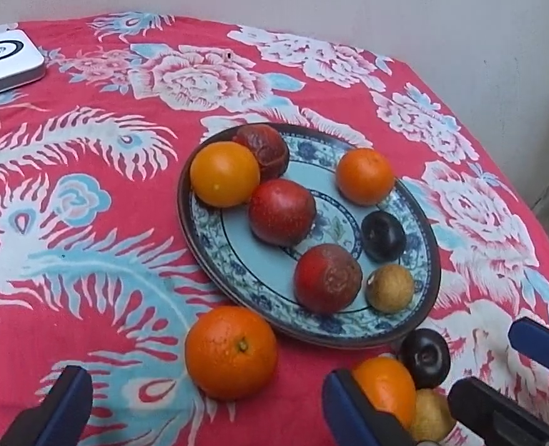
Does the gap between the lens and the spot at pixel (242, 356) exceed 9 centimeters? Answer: yes
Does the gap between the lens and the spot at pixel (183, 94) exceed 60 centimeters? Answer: no
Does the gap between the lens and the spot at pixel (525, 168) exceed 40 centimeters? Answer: yes
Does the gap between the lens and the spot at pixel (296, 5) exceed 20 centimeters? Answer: yes
